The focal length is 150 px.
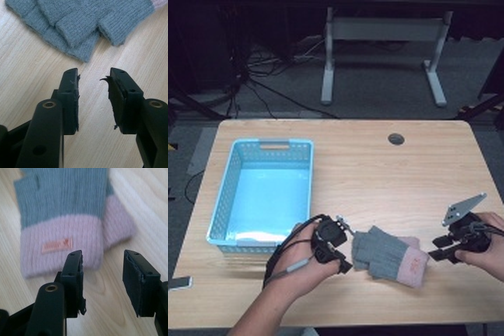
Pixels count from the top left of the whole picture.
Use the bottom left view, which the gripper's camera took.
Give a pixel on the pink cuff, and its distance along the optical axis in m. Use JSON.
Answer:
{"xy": [61, 244], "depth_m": 0.160}

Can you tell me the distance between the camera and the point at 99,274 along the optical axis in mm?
163

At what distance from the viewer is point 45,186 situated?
180 millimetres

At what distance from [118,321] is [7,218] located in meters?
0.174

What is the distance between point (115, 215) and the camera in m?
0.170

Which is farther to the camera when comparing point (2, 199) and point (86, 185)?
point (2, 199)

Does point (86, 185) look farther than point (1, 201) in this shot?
No

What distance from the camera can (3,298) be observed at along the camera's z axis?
0.568 feet

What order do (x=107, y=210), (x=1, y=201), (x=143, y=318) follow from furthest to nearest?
(x=1, y=201) → (x=107, y=210) → (x=143, y=318)

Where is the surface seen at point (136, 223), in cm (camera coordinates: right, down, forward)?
(5.9, -3.2, 16.7)

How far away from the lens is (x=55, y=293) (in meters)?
0.066

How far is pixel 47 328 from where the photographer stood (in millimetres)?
49

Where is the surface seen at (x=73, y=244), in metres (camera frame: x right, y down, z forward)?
(-0.011, -0.008, 0.157)

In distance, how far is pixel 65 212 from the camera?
0.167 metres

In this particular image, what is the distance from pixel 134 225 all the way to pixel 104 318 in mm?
104

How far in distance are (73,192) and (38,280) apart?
107mm

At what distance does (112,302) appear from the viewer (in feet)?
0.512

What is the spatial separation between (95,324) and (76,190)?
0.146 metres
